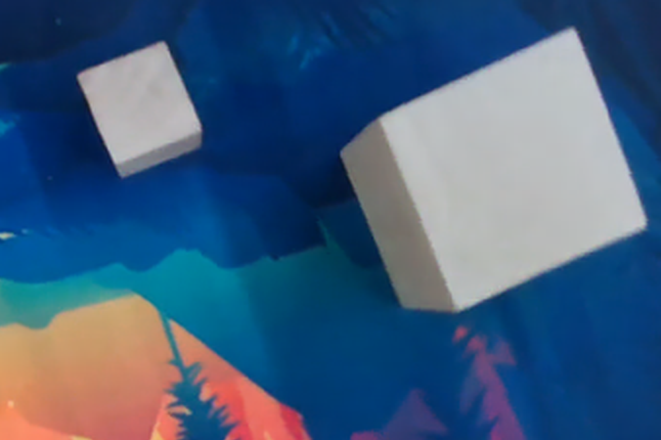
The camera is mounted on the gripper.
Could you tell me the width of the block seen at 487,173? Just about 3.0in.
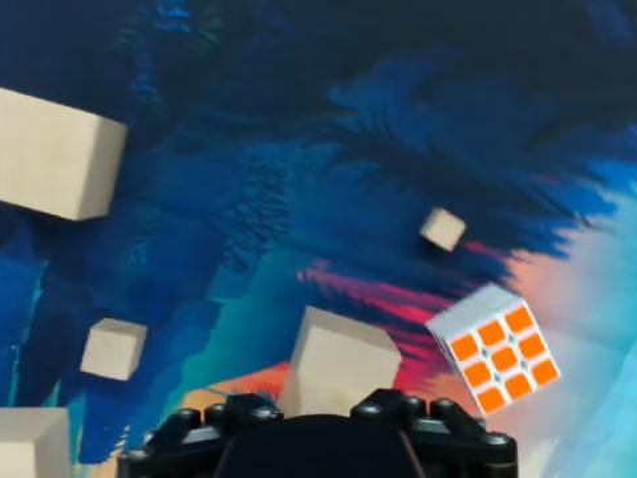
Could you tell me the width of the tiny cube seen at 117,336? Just about 1.3in.
